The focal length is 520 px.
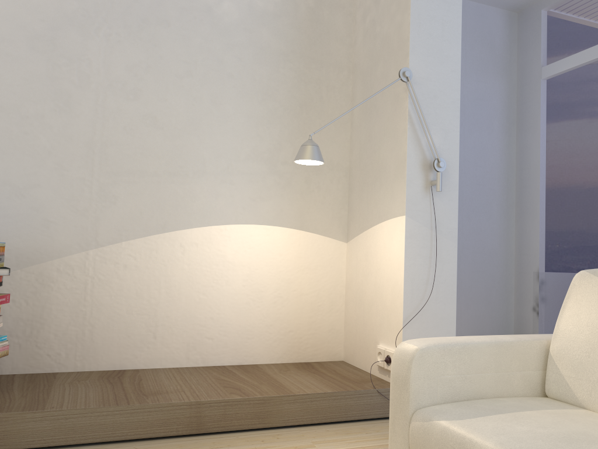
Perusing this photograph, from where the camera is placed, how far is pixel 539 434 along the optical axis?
141 centimetres

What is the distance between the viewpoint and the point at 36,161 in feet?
9.29

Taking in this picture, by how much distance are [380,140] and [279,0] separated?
3.82 feet

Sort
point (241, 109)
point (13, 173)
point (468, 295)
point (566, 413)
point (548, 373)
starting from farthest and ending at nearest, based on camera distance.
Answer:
1. point (468, 295)
2. point (241, 109)
3. point (13, 173)
4. point (548, 373)
5. point (566, 413)

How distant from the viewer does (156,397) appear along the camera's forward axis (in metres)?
2.42

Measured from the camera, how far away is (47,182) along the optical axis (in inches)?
112

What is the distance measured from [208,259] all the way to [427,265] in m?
1.29

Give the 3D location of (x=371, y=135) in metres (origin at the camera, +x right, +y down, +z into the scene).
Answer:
(0.46, -0.56, 3.24)

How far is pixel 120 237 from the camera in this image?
2.97 m

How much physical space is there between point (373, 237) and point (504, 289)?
2.92 meters

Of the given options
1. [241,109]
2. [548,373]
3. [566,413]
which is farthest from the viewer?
[241,109]

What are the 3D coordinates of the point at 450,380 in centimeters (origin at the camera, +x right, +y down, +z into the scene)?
(52, 53, 177)

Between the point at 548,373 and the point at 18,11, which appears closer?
the point at 548,373

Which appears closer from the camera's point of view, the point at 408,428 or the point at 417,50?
the point at 408,428

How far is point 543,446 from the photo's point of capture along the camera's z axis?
52.4 inches

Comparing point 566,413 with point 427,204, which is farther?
point 427,204

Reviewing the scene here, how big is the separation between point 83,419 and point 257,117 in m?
1.97

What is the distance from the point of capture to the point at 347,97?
3533mm

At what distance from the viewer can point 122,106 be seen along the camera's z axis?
301cm

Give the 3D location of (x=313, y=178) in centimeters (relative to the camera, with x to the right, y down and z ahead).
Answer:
(10, -31, 342)

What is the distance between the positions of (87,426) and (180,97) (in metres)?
1.88

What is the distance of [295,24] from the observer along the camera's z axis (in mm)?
3420

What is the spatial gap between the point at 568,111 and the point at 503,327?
4556 millimetres
